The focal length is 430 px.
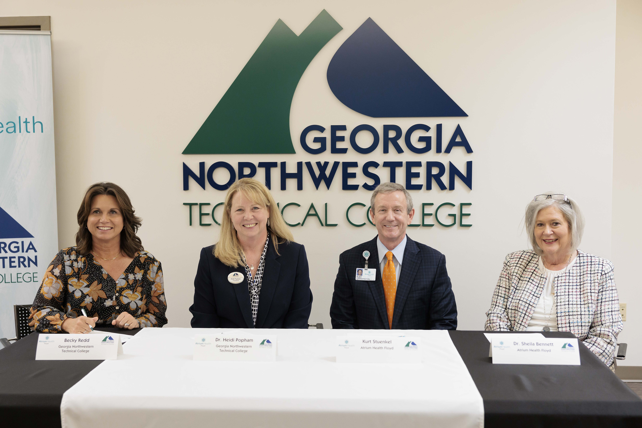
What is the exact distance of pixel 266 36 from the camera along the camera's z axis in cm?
333

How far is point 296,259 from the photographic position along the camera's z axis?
7.84 feet

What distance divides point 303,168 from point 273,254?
119 cm

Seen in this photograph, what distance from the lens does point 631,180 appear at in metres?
3.48

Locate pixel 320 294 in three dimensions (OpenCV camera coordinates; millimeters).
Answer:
(-4, 646, 3443)

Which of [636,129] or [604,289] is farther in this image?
[636,129]

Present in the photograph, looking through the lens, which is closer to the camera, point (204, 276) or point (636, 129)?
point (204, 276)

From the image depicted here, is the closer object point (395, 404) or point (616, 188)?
point (395, 404)

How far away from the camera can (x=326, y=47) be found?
332 cm

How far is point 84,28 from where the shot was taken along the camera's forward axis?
3385 mm

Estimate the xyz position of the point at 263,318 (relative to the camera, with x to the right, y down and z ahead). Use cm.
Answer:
(-30, 56, 227)

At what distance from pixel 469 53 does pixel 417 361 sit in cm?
260

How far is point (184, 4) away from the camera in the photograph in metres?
3.34

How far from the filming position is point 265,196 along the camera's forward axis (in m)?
2.34

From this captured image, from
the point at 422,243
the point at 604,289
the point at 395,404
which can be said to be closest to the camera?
the point at 395,404

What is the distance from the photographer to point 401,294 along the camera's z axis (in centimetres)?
239

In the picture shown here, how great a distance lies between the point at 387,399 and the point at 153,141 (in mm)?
2893

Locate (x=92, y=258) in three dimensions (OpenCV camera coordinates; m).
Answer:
(-1.23, 0.24, 2.31)

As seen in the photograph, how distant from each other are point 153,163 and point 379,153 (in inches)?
71.2

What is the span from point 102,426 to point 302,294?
1255 mm

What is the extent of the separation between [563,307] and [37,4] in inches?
168

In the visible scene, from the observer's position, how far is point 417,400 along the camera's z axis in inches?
48.6

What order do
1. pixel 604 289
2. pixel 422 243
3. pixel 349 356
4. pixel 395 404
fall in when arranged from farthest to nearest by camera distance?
pixel 422 243 > pixel 604 289 > pixel 349 356 > pixel 395 404
